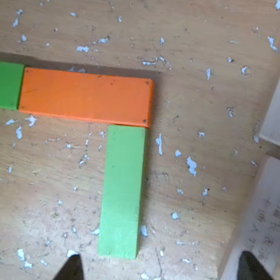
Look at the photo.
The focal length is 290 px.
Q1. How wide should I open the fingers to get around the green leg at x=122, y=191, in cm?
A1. about 2.5 centimetres

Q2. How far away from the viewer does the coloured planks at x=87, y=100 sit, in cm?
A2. about 18.6 centimetres

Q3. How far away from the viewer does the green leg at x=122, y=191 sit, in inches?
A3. about 7.1 inches

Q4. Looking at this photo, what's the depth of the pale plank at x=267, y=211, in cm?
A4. about 16.3 centimetres

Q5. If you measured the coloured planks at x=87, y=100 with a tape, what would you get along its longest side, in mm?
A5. about 91 millimetres

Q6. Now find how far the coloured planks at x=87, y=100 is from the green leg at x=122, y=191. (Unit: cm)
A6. about 5.8 centimetres

